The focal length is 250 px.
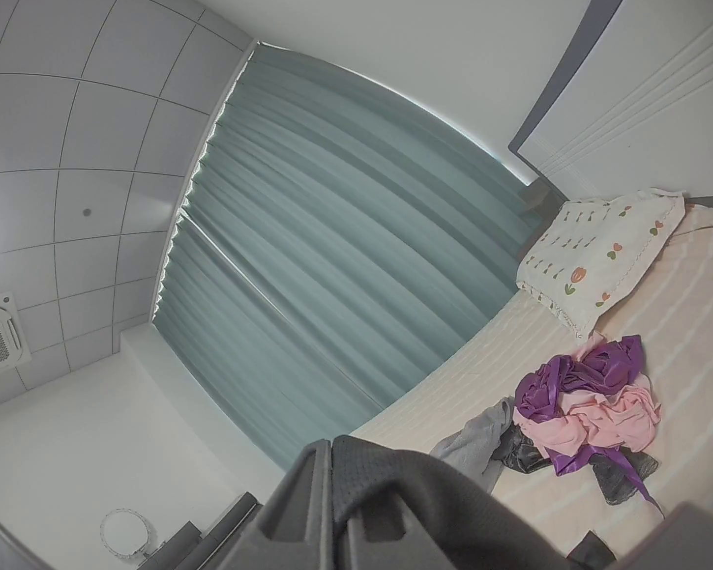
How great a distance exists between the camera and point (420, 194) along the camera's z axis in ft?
4.844

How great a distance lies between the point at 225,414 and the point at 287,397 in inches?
41.18

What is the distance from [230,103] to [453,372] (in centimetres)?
251.5

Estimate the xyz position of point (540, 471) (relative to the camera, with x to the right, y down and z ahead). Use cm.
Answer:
(35.0, 32.6, 34.0)

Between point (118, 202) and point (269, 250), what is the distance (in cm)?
137.7

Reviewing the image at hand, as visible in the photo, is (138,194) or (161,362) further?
(161,362)

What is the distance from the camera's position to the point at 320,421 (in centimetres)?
203.0

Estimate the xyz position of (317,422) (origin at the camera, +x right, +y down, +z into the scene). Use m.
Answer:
(-0.331, 1.225, 2.047)

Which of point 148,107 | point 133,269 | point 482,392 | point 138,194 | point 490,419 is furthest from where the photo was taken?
point 133,269

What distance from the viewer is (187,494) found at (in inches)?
66.71

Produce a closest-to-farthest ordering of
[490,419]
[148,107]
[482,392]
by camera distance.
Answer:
[490,419] → [482,392] → [148,107]

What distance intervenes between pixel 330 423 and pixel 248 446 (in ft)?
3.879

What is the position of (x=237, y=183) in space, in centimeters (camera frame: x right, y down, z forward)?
(-93.5, -84.3, 186.2)

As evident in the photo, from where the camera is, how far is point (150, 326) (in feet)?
8.523

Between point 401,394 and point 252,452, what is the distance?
1906mm

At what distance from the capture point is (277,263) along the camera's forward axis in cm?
186.8

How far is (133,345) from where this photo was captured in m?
2.275

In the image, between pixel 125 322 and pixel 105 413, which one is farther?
pixel 125 322

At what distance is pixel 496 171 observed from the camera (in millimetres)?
1321

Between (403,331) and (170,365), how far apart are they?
2.701m

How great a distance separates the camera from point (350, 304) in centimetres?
173.9

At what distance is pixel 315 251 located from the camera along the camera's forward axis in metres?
1.750

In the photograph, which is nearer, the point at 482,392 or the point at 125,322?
the point at 482,392
